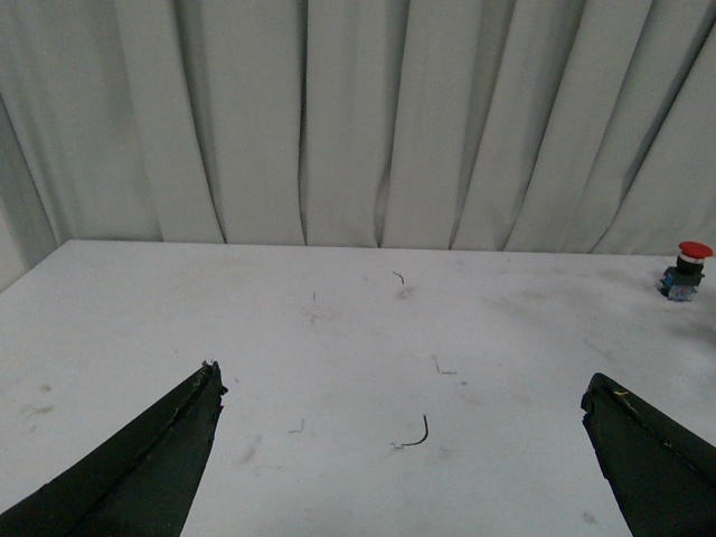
- camera depth of the spot at x=314, y=94: 54 cm.
- the spot at x=53, y=505 depth from viewpoint: 6 cm.
- the spot at x=314, y=94 distance from the spot at x=6, y=370: 45 cm.
- Euclidean distance the spot at x=310, y=370 to the spot at x=126, y=322: 23 cm.
- deeper of the spot at x=6, y=370 and the spot at x=126, y=322: The spot at x=126, y=322.
- the spot at x=191, y=152 vs the spot at x=310, y=370 depth delta: 12 cm.
